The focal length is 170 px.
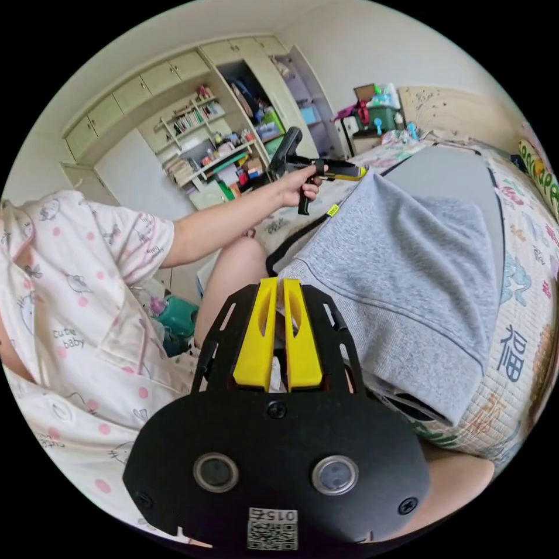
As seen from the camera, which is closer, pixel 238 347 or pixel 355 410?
pixel 355 410

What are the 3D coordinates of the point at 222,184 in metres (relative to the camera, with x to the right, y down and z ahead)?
(-0.790, -1.339, 2.030)

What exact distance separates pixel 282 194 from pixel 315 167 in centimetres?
8.5

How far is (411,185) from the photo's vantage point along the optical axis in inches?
12.72

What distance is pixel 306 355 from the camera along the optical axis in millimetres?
67

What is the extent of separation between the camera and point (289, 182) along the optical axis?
0.960 ft

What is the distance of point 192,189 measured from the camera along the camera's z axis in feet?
5.780

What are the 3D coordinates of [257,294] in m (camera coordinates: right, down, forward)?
(-0.014, 0.009, 0.102)

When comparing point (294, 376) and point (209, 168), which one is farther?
point (209, 168)

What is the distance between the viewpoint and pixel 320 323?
8.2 cm

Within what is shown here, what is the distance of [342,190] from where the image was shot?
470mm

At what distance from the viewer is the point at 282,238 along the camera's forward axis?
39.1 centimetres

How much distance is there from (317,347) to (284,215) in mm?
480

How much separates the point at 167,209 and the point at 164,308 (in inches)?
76.50

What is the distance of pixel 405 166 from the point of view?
0.420 metres

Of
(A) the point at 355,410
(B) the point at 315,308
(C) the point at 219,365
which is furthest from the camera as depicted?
(B) the point at 315,308

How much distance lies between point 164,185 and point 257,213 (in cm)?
254.8

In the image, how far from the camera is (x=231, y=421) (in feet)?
0.129

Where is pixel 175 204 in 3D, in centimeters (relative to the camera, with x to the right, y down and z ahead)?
(-156.7, -113.8, 206.8)

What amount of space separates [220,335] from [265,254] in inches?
11.89

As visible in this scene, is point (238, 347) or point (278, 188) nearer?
point (238, 347)

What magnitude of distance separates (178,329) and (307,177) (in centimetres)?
111.1

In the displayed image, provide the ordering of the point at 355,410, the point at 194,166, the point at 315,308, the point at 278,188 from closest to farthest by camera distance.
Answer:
1. the point at 355,410
2. the point at 315,308
3. the point at 278,188
4. the point at 194,166
